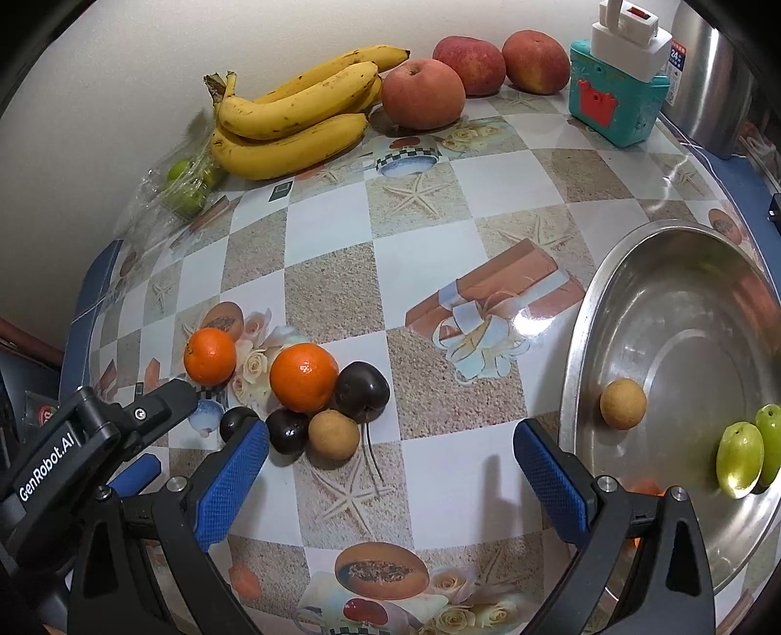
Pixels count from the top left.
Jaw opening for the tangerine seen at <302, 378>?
3.4 cm.
